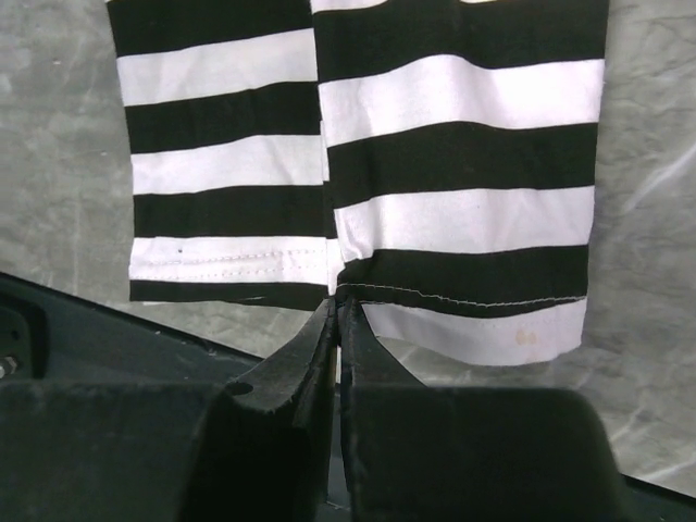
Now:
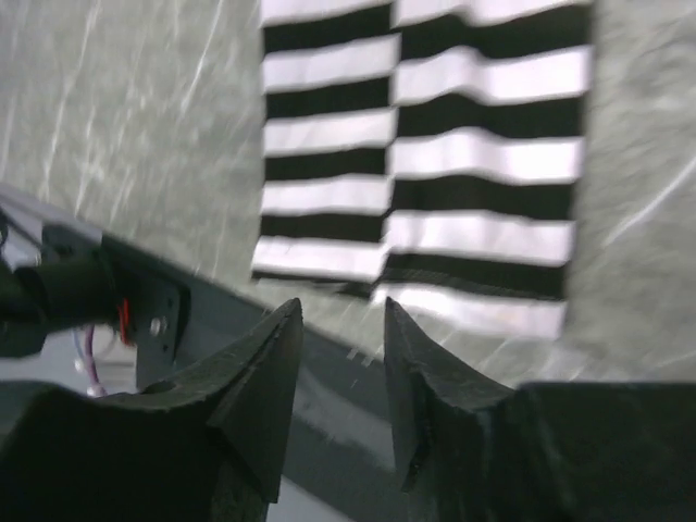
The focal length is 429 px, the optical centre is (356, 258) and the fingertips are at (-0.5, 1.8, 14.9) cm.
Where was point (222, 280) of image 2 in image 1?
[89, 294]
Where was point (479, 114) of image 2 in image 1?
[454, 33]
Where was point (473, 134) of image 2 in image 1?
[447, 64]
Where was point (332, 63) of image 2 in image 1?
out of view
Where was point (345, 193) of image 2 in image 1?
[257, 164]
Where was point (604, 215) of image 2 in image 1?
[623, 172]
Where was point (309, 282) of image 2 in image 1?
[217, 299]
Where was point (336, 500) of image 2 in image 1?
out of view
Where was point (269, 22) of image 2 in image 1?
out of view
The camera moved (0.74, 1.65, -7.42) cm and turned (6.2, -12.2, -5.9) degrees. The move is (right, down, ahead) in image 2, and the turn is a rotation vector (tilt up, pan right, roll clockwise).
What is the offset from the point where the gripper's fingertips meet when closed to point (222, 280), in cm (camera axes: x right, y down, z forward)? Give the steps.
In image 1: (89, 294)
Lens distortion: small
Without the rotation = (89, 294) rotated by (-6.2, 12.2, 5.9) degrees = (196, 315)
Shift in y = 315 - 280 = 35 px
Pixels from centre = 315 - 258 = 57 px
Depth = (focal length × move down - pixels from centre × move ahead) / shift = (429 × 1.65 - 57 × (-7.42)) / 35 = (707.85 - (-422.94)) / 35 = 1130.79 / 35 = 32.3 cm
Right of the camera = (x - centre x) × depth / focal length = (222 - 356) × 32.3 / 429 = -10.1 cm
Down from the camera = (y - centre y) × depth / focal length = (280 - 258) × 32.3 / 429 = 1.7 cm
Offset = (right, down, depth) - fingertips = (-10.1, 1.7, 32.3) - (-0.5, 1.8, 14.9) = (-9.6, -0.1, 17.4) cm
Would the fingertips close on that exact spot? no
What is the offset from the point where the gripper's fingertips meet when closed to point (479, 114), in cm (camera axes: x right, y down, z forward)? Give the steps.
In image 1: (454, 33)
Lens distortion: small
Without the rotation = (454, 33) rotated by (-6.2, 12.2, 5.9) degrees = (571, 90)
Shift in x = 571 - 479 = 92 px
Pixels from centre = 571 - 356 = 215 px
Depth = (focal length × move right - pixels from centre × move ahead) / shift = (429 × 0.74 - 215 × (-7.42)) / 92 = (317.46 - (-1595.3)) / 92 = 1912.76 / 92 = 20.8 cm
Right of the camera = (x - centre x) × depth / focal length = (479 - 356) × 20.8 / 429 = 6.0 cm
Down from the camera = (y - centre y) × depth / focal length = (114 - 258) × 20.8 / 429 = -7.0 cm
Offset = (right, down, depth) - fingertips = (6.0, -7.0, 20.8) - (-0.5, 1.8, 14.9) = (6.5, -8.8, 5.9) cm
Would the fingertips close on that exact spot? no
